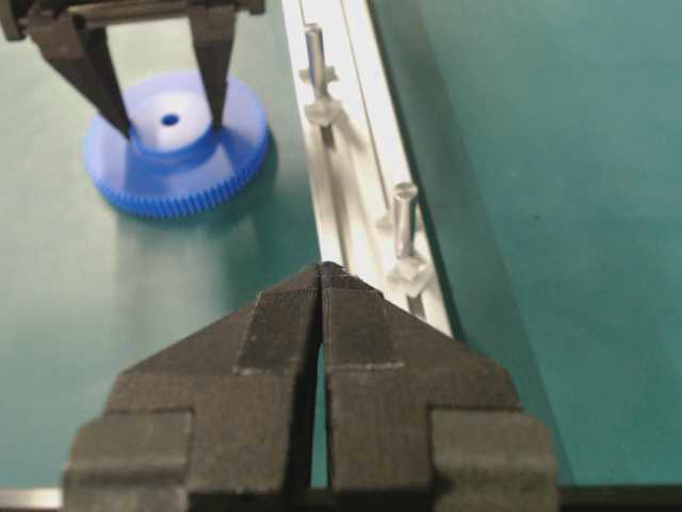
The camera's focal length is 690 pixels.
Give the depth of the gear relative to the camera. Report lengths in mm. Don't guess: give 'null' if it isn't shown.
422 mm

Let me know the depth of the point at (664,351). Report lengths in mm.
359 mm

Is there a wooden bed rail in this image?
Nope

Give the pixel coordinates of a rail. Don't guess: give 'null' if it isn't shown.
(352,160)

